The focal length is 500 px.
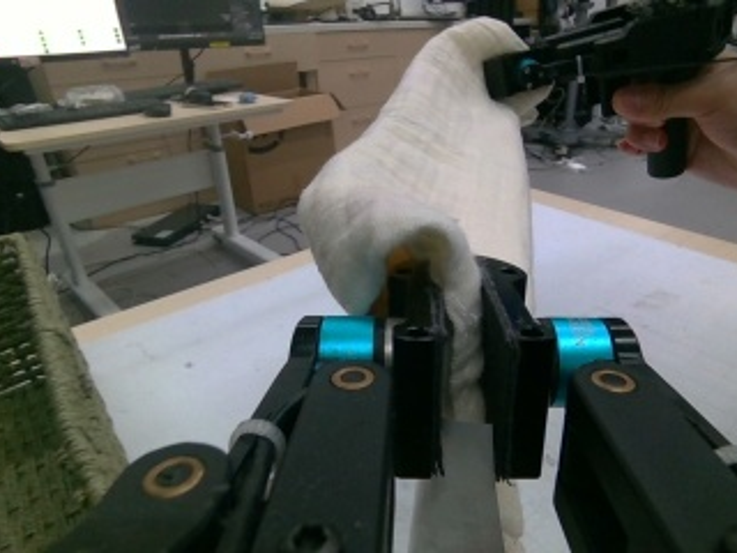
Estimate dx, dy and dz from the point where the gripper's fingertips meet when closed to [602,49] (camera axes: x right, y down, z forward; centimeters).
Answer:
(10.9, -13.0, 14.8)

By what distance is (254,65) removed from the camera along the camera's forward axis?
2.525 meters

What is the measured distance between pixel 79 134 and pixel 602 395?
4.956 ft

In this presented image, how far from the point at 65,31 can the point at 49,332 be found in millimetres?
1633

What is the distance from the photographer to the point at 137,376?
408mm

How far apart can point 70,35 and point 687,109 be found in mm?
1741

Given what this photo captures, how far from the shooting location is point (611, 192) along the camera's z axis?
108.06 inches

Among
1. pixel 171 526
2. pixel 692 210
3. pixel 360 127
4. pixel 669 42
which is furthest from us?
pixel 360 127

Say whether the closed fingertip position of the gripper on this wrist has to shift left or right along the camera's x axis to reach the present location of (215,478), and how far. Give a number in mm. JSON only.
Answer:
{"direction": "left", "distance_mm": 34}

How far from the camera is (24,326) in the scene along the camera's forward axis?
376mm

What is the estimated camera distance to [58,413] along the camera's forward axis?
0.198 m

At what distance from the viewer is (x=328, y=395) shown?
2.69 inches

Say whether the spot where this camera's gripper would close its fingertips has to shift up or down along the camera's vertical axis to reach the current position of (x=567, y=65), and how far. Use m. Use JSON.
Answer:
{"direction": "up", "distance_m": 0.128}

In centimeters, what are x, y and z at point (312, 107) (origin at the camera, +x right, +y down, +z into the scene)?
(-28.0, -85.5, 254.9)

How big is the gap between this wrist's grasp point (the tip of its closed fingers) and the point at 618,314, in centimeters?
39.5

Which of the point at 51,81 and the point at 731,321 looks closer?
the point at 731,321

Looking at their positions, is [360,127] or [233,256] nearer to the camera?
[233,256]

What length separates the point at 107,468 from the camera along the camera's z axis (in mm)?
193

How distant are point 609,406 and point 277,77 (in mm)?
2824

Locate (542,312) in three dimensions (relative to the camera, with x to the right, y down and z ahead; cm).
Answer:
(16.2, 3.3, 45.3)

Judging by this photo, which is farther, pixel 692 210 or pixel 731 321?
pixel 692 210

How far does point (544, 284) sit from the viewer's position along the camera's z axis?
50.0 centimetres

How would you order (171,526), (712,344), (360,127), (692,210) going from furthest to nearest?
(360,127), (692,210), (712,344), (171,526)

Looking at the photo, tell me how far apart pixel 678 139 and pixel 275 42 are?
2.688m

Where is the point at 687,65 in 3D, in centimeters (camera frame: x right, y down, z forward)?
(17.2, -11.4, 25.7)

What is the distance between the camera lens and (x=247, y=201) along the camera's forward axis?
8.523ft

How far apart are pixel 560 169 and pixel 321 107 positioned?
5.257 ft
